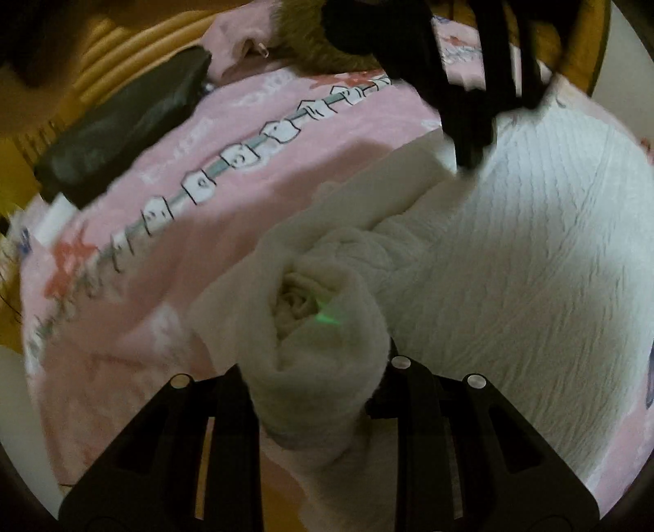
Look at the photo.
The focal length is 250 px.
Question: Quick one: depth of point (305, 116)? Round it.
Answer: 31cm.

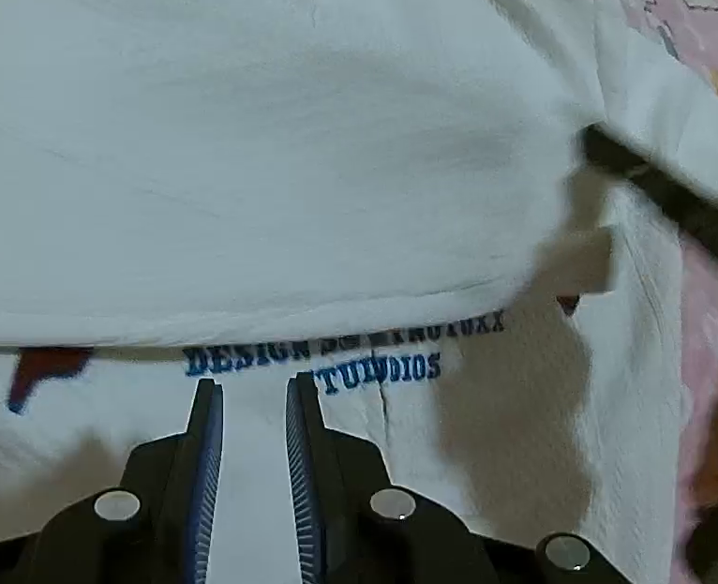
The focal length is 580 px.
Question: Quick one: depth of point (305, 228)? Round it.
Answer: 25cm.

